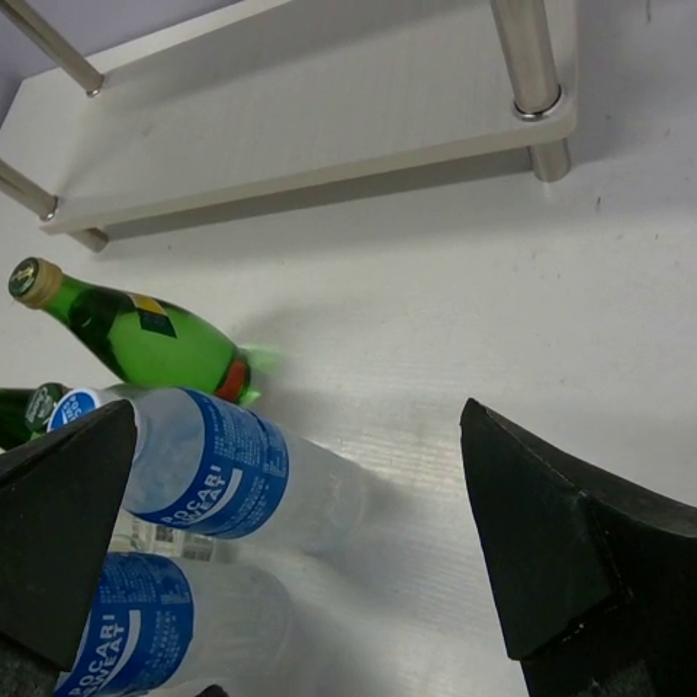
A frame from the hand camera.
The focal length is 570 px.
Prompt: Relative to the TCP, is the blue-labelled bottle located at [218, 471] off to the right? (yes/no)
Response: no

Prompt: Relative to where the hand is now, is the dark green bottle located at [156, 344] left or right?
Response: left

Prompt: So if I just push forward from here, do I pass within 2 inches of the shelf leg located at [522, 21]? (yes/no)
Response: no

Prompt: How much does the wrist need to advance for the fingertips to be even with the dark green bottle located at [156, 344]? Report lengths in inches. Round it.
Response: around 6 inches

